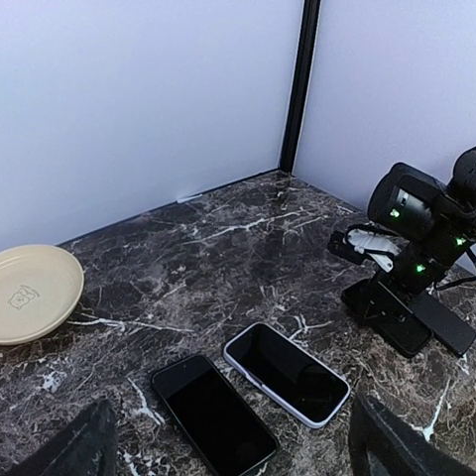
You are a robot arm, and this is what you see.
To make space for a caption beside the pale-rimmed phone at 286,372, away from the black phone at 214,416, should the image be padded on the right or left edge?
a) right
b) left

a

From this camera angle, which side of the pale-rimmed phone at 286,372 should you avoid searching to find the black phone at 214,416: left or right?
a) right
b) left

a

